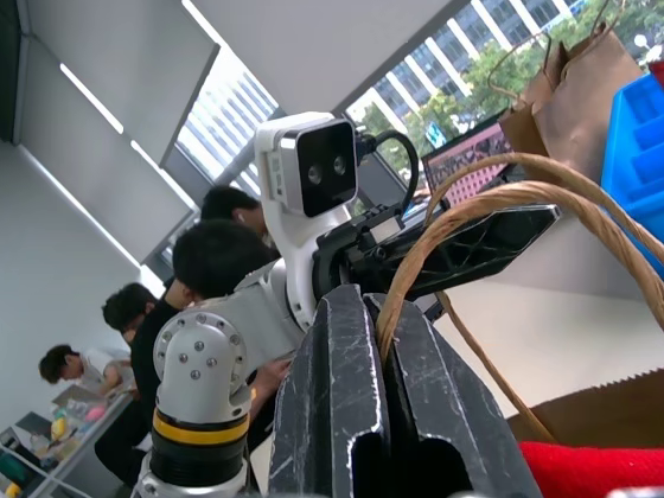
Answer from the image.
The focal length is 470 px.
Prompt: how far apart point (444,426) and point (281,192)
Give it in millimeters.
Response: 188 millimeters.

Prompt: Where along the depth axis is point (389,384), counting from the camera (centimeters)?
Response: 6.9 centimeters.

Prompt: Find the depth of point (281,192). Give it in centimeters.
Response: 23.5 centimeters.

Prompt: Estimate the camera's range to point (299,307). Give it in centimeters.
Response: 23.2 centimeters.

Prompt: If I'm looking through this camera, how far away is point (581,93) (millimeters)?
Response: 590 millimeters.

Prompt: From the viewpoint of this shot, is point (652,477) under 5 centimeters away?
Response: Nope.

